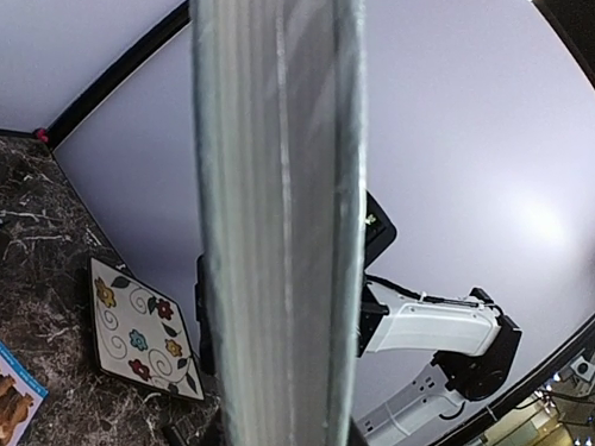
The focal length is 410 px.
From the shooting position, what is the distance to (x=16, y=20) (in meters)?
0.412

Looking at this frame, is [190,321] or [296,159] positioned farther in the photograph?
[190,321]

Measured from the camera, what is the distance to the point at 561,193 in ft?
2.280

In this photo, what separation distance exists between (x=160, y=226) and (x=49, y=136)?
0.312m

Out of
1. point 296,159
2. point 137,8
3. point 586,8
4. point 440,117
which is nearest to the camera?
point 296,159

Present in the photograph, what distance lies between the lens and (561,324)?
721mm

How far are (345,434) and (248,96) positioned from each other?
0.171 feet

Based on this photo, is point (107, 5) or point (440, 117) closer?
point (107, 5)

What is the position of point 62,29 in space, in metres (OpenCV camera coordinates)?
(-0.359, -0.297, 0.505)

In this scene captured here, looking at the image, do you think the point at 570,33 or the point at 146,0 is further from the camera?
the point at 570,33

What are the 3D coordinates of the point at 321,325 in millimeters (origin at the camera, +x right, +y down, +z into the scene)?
(3, 13, 51)

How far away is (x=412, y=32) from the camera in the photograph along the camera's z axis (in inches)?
26.90

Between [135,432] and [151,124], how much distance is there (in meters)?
0.553

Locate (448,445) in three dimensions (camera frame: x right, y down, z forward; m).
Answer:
(0.320, 0.466, 0.734)

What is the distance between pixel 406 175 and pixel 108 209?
1.902 ft

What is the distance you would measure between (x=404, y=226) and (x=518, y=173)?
0.250 m

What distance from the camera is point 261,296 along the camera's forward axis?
0.050 metres

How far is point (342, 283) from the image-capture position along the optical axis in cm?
5.0

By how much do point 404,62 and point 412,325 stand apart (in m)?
0.499

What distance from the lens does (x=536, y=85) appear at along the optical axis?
676 mm

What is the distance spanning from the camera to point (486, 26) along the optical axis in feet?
2.202

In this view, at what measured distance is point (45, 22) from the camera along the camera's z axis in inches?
18.21

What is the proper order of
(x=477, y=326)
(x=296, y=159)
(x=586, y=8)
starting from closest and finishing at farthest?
(x=296, y=159) → (x=477, y=326) → (x=586, y=8)
